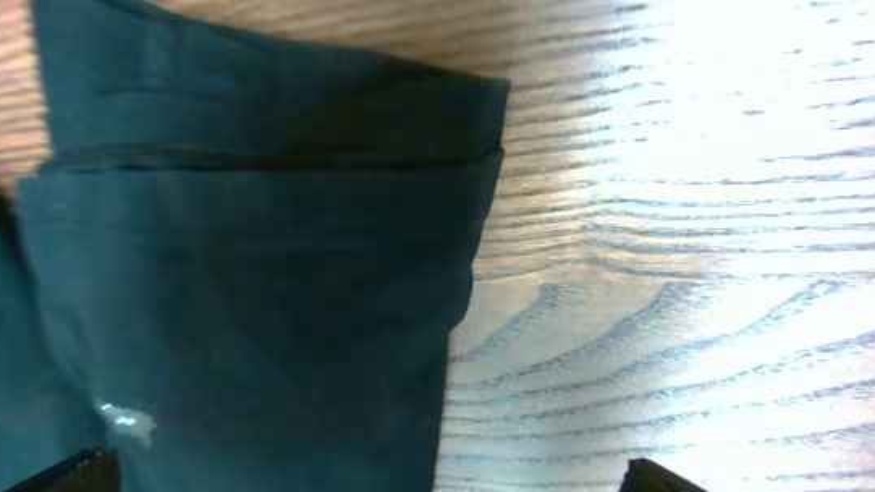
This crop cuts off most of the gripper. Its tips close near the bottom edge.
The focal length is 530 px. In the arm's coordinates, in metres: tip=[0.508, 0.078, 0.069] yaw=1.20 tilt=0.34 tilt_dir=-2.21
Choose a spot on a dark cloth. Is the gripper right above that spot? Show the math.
Dark cloth: at (254, 204)
Where the gripper would land: (440, 327)
Offset right in the image ≈ -0.058 m
Offset up in the image ≈ 0.033 m
Image right, in the arm's axes = (cos(yaw), sin(yaw)) = (cos(1.20), sin(1.20)) = (0.362, 0.932)
Image up, in the arm's axes = (-sin(yaw), cos(yaw)) = (-0.932, 0.362)
Move = offset right × image right + offset up × image up = -0.058 × (0.362, 0.932) + 0.033 × (-0.932, 0.362) = (-0.052, -0.042) m
New position = tip + move = (0.508, 0.078) + (-0.052, -0.042) = (0.456, 0.036) m
Distance to move = √((-0.052)² + (-0.042)²) = 0.067 m
Lined up (within 0.02 m)? 0.067 ≥ 0.02, so no
